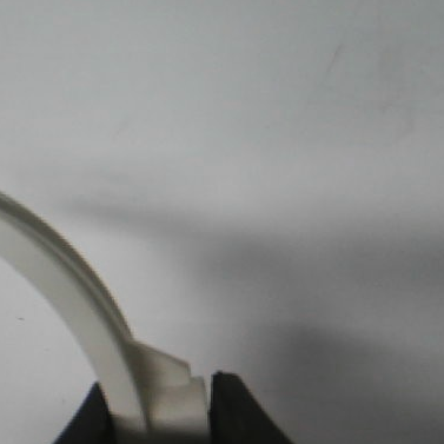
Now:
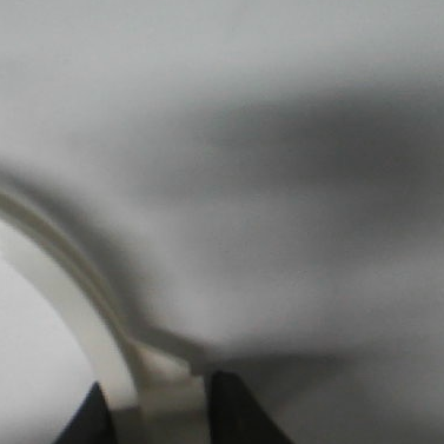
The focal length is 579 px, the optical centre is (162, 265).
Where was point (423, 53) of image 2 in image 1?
[206, 170]
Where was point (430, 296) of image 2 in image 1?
[191, 301]
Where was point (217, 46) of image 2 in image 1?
[102, 144]
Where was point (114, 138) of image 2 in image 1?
[39, 182]
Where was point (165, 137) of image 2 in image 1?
[66, 187]
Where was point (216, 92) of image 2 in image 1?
[97, 168]
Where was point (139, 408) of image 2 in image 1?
on the gripper
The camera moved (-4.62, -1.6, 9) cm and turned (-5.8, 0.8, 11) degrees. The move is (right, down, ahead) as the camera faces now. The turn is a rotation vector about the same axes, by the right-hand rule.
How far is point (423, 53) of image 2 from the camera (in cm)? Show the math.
In image 1: (206, 170)
Lens distortion: small
Without the rotation = (206, 170) rotated by (5.8, -0.8, -11) degrees = (174, 103)
Disparity in x = 174 − 423 = -249 px
Pixels from centre = 174 − 162 = 12 px
Depth = (focal length × move right − pixels from centre × move ahead) / disparity = (579 × (-4.62) − 12 × 9) / (-249) = (-2674.98 − 108) / (-249) = -2782.98 / (-249) = 11.2 cm
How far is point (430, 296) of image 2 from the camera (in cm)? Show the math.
In image 1: (191, 301)
Lens distortion: small
Without the rotation = (191, 301) rotated by (5.8, -0.8, -11) degrees = (184, 237)
Disparity in x = 184 − 430 = -246 px
Pixels from centre = 184 − 162 = 22 px
Depth = (focal length × move right − pixels from centre × move ahead) / disparity = (579 × (-4.62) − 22 × 9) / (-246) = (-2674.98 − 198) / (-246) = -2872.98 / (-246) = 11.7 cm
